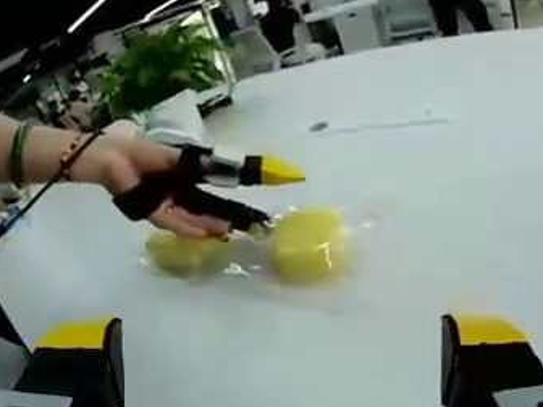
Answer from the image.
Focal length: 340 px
The yellow silicone block seen at (309, 241) is roughly 75 millimetres across.
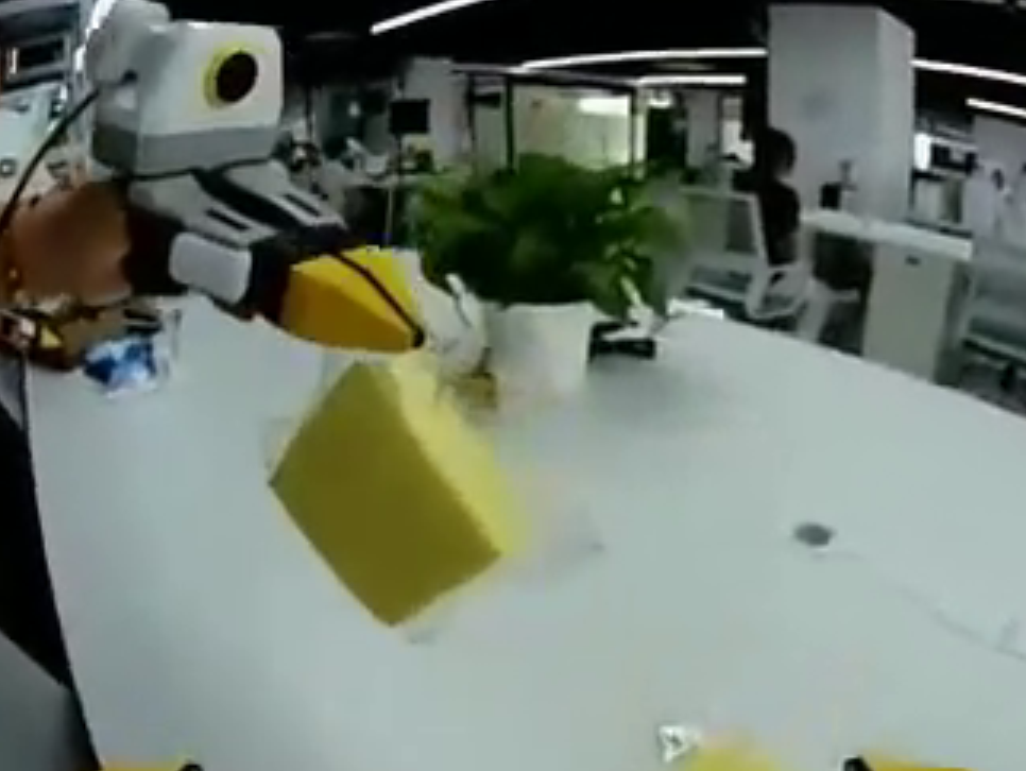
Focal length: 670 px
The white pot is roughly 132 millimetres across.
